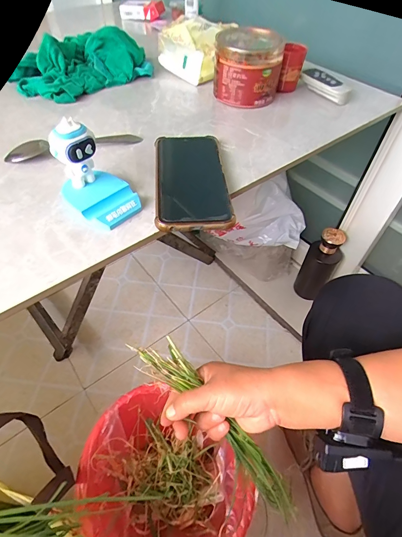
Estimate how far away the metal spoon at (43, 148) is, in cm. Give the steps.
Opposite edges: (3, 159), (140, 137)
True size across the line of sight ≈ 17.3 cm
Apparent size = √((140 - 3)² + (159 - 137)²) = 139 px
Focal length ≈ 310 px
Distance = focal length · true size / apparent size = 310 · 17.3 / 139 = 38.6 cm
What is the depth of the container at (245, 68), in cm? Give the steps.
Opposite edges: (249, 26), (249, 108)
True size across the line of sight ≈ 12.5 cm
Apparent size = 108 - 26 = 82 px
Distance = focal length · true size / apparent size = 310 · 12.5 / 82 = 47.3 cm
